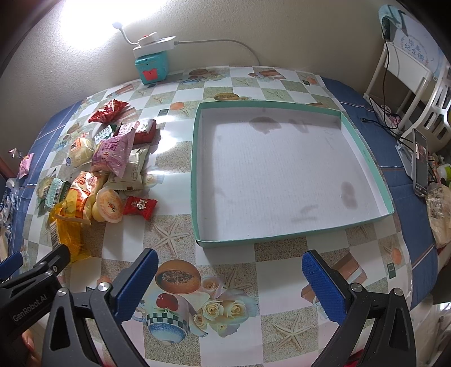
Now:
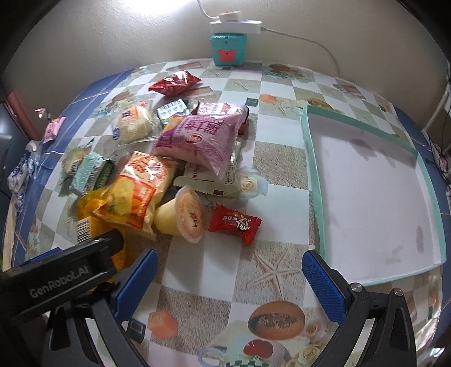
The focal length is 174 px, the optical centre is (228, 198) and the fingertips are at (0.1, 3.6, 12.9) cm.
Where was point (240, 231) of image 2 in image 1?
[140, 210]
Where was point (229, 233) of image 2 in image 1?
[136, 213]
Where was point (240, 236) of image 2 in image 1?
[142, 214]
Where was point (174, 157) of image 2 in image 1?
[102, 170]
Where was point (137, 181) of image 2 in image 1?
[79, 190]
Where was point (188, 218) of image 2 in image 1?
[107, 207]
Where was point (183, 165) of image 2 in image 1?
[109, 174]
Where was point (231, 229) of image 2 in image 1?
[136, 210]
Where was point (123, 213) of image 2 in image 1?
[72, 211]
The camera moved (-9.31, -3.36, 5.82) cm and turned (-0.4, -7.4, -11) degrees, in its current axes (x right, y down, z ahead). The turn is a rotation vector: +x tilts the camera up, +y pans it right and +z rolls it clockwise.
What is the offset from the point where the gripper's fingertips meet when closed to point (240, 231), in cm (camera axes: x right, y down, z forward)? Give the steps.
In image 1: (140, 210)
Lens distortion: too large to triangulate
Depth: about 14.6 cm
Right of the camera = (x - centre x) * depth / focal length = (240 - 228) * 14.6 / 174 = 1.0 cm
Down from the camera = (y - centre y) * depth / focal length = (231 - 198) * 14.6 / 174 = 2.8 cm
From the fingertips = (right, down, depth) - fingertips = (1.0, 2.8, 14.6) - (0.1, 3.6, 12.9) = (0.9, -0.8, 1.7) cm
Is that point where the fingertips would close? no
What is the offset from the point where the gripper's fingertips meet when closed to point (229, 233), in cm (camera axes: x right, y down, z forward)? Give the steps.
In image 1: (136, 213)
Lens distortion: too large to triangulate
Depth: about 15.9 cm
Right of the camera = (x - centre x) * depth / focal length = (229 - 228) * 15.9 / 174 = 0.1 cm
Down from the camera = (y - centre y) * depth / focal length = (233 - 198) * 15.9 / 174 = 3.2 cm
From the fingertips = (right, down, depth) - fingertips = (0.1, 3.2, 15.9) - (0.1, 3.6, 12.9) = (0.0, -0.4, 3.0) cm
Is that point where the fingertips would close? no
